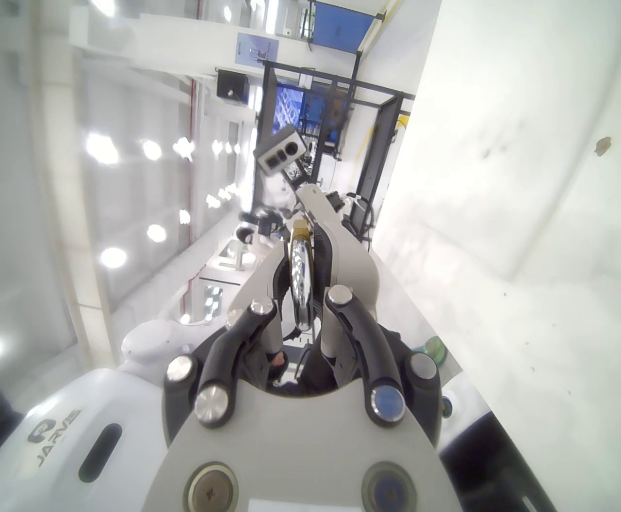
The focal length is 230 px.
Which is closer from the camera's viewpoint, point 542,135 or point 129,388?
point 542,135

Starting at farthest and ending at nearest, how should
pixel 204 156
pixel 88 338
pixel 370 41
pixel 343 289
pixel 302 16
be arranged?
pixel 204 156, pixel 88 338, pixel 302 16, pixel 370 41, pixel 343 289

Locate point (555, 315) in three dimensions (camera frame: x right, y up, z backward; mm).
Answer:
(199, -55, -173)

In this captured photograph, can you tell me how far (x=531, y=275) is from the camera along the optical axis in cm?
20.0

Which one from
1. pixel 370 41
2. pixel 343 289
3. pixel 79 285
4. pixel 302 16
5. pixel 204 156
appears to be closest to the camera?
pixel 343 289

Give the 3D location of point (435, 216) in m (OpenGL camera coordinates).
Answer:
(0.199, 0.048, -0.359)

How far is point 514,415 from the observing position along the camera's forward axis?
0.616 feet

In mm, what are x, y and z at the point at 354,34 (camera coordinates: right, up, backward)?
(580, 2611, -2719)

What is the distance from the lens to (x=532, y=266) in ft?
0.654

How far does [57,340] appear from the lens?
11.701 ft

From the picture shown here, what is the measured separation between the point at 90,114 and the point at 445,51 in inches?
185.95

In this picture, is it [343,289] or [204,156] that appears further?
[204,156]

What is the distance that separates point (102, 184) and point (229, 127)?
9.386 ft

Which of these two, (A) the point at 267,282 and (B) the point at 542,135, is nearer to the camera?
(A) the point at 267,282

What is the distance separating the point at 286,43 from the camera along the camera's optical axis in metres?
3.085

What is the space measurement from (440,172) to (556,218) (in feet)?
0.657

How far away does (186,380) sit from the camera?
7.1 cm

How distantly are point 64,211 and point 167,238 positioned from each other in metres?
2.050

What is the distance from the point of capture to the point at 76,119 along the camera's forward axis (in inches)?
111.48

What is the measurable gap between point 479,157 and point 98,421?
1.941 ft

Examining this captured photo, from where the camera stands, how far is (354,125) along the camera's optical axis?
3.139 meters

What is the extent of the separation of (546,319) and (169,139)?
18.588ft

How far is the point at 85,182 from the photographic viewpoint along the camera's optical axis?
3212mm
